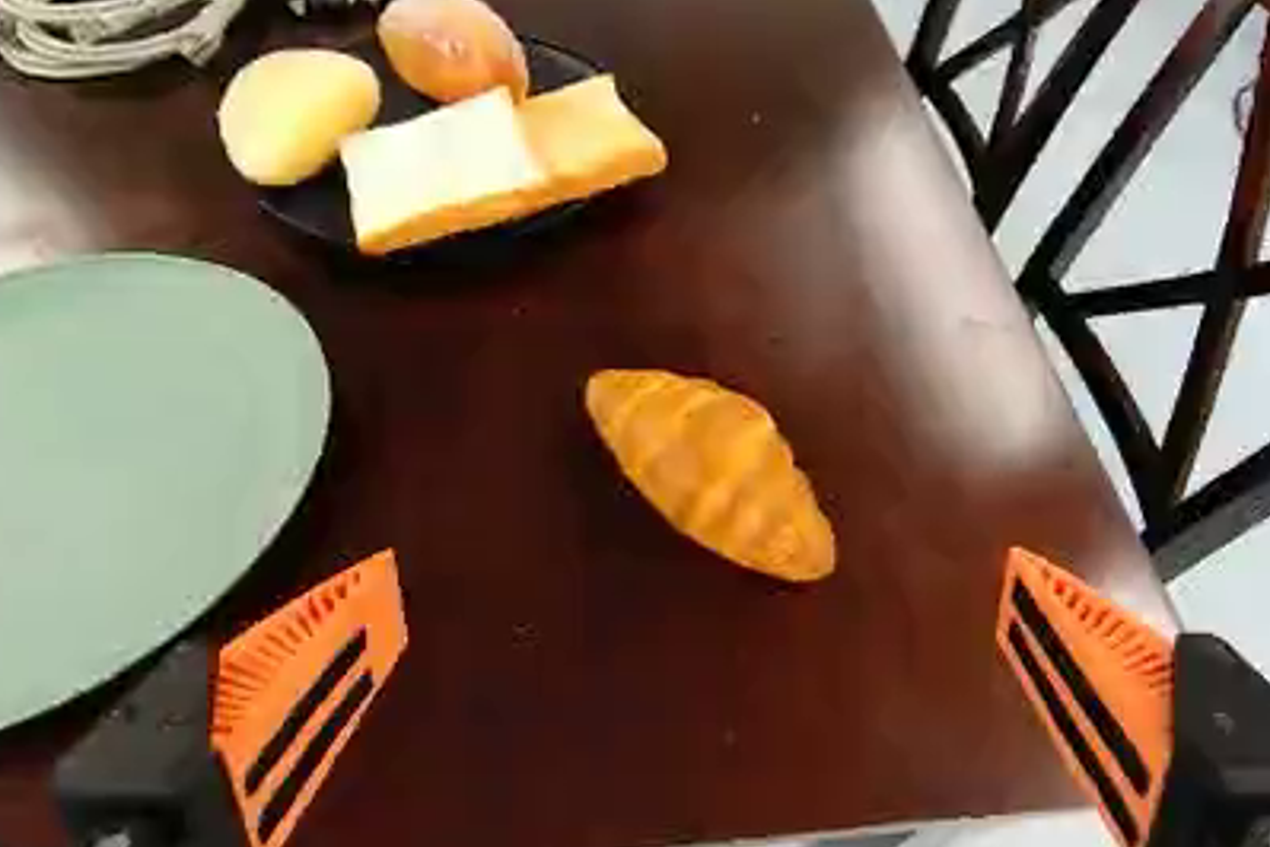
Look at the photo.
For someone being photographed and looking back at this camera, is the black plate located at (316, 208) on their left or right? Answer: right
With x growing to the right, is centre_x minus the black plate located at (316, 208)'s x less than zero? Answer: no
